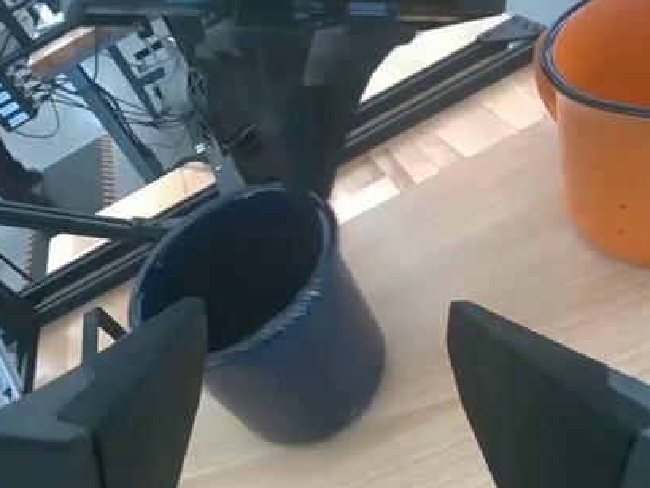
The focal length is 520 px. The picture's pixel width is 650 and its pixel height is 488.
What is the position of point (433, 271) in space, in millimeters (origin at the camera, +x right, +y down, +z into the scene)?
(63, 16, 306)

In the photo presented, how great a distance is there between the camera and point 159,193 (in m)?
0.730

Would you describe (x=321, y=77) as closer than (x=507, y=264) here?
Yes

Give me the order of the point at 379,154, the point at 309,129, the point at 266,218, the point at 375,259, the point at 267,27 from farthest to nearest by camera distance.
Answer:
the point at 379,154, the point at 375,259, the point at 266,218, the point at 309,129, the point at 267,27

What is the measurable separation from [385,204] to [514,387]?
0.919ft

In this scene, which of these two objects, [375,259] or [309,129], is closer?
[309,129]

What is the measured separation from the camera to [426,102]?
0.631m

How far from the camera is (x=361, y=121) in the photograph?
0.661 meters

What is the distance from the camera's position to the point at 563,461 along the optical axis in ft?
0.243

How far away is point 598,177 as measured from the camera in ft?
0.743

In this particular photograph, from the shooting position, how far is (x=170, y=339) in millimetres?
82

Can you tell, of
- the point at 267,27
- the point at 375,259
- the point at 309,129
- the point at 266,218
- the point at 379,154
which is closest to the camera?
the point at 267,27

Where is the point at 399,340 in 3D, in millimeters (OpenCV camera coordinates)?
(40, 52, 281)

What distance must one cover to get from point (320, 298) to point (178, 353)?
0.124 metres

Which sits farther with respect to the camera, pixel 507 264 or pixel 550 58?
pixel 507 264

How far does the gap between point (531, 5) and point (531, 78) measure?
2158mm

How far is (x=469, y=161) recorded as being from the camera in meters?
0.359

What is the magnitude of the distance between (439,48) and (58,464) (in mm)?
757

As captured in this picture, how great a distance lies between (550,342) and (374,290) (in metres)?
0.229

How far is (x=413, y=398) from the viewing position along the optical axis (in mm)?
255

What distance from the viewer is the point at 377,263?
12.83 inches

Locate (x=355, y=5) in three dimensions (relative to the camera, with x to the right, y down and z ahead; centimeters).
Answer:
(1.2, -9.6, 20.6)

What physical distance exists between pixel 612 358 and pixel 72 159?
10.681 feet
